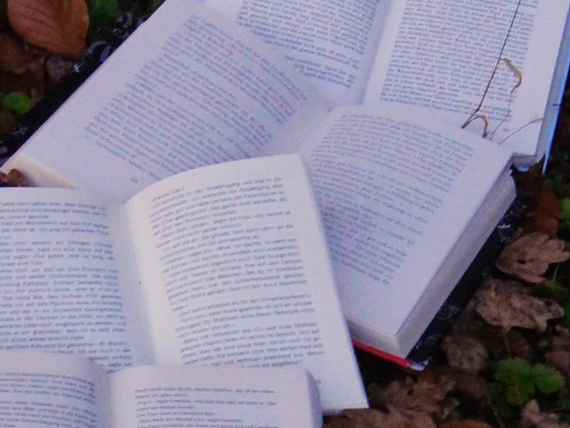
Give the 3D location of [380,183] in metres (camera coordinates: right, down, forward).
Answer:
(0.18, -0.06, 2.57)

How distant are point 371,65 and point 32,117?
0.70 metres

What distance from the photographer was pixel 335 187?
2566mm

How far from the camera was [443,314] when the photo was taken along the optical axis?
99.8 inches

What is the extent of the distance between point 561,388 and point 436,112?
1.89ft

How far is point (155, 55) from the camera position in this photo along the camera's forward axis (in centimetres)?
265

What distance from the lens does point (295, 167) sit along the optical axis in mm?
2450

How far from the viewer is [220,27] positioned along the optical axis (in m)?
2.72

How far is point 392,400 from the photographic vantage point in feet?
7.99

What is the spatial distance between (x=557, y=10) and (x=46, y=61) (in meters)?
1.05

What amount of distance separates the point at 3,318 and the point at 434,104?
0.98m

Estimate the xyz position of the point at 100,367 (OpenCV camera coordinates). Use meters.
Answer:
(-0.30, 0.25, 2.27)

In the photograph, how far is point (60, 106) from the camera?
2583 mm

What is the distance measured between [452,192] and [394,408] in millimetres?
414

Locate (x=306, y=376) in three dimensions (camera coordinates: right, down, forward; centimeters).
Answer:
(3, 27, 230)

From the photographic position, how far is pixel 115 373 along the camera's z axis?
89.9 inches

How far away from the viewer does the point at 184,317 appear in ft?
7.78

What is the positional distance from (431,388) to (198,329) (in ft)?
1.39
